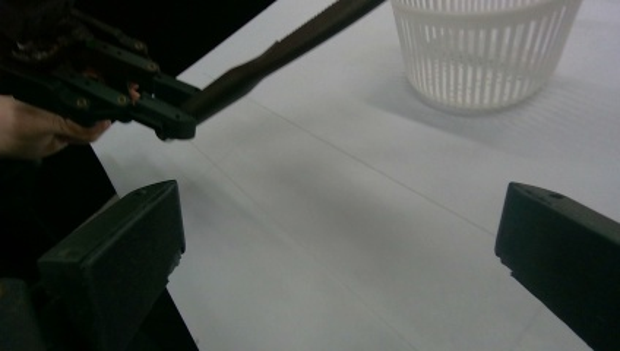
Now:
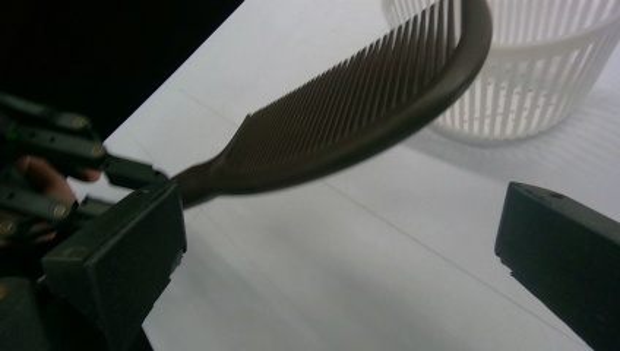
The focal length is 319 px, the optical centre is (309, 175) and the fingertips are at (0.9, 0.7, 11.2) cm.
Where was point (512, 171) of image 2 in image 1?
[490, 136]
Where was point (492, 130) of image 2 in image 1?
[472, 100]
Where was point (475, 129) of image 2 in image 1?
[459, 99]
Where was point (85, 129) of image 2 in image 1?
[143, 52]
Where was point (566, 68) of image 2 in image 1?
[529, 40]
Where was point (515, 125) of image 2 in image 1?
[491, 95]
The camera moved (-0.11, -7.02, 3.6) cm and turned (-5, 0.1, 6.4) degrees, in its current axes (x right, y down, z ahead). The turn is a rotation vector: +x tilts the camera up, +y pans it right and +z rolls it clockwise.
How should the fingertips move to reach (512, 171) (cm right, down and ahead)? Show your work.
Match in image 1: (490, 136)
Lens distortion: small
Corrected for the turn = (490, 136) rotated by (5, -0.1, -6.4) degrees = (485, 87)
Parallax in y = 87 - 171 = -84 px
Pixels from centre = 87 - 175 = -88 px
Depth = (focal length * move down - pixels from centre * move ahead) / parallax = (319 * (-7.02) - (-88) * 3.6) / (-84) = (-2239.38 - (-316.8)) / (-84) = -1922.58 / (-84) = 22.9 cm
Right of the camera ~ 14.7 cm
Down from the camera ~ -0.2 cm
Offset = (right, down, depth) - fingertips = (14.7, -0.2, 22.9) - (0.9, 0.7, 11.2) = (13.8, -0.9, 11.7) cm
If I closed now, would that point be between the fingertips? no
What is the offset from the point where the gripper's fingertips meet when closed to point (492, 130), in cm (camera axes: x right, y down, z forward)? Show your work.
Match in image 1: (472, 100)
Lens distortion: small
Corrected for the turn = (472, 100) rotated by (5, -0.1, -6.4) degrees = (465, 52)
Parallax in y = 52 - 130 = -78 px
Pixels from centre = 52 - 175 = -123 px
Depth = (focal length * move down - pixels from centre * move ahead) / parallax = (319 * (-7.02) - (-123) * 3.6) / (-78) = (-2239.38 - (-442.8)) / (-78) = -1796.58 / (-78) = 23.0 cm
Right of the camera = (x - centre x) * depth / focal length = (492 - 309) * 23.0 / 319 = 13.2 cm
Down from the camera = (y - centre y) * depth / focal length = (130 - 175) * 23.0 / 319 = -3.2 cm
Offset = (right, down, depth) - fingertips = (13.2, -3.2, 23.0) - (0.9, 0.7, 11.2) = (12.3, -3.9, 11.8) cm
If I closed now, would that point be between the fingertips? no
